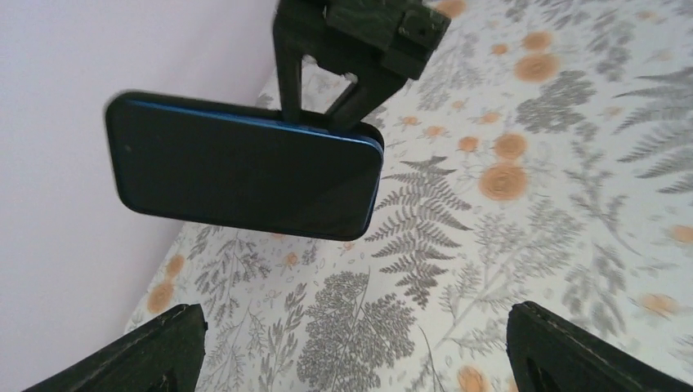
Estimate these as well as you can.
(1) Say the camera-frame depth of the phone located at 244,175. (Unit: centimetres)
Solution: 19.9
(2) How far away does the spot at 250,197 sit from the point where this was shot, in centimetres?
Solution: 20.6
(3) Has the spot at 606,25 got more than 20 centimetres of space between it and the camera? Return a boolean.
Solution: true
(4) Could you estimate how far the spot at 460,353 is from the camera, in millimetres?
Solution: 271
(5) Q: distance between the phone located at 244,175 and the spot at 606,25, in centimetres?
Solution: 40.7
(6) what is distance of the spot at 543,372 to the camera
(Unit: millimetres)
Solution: 79
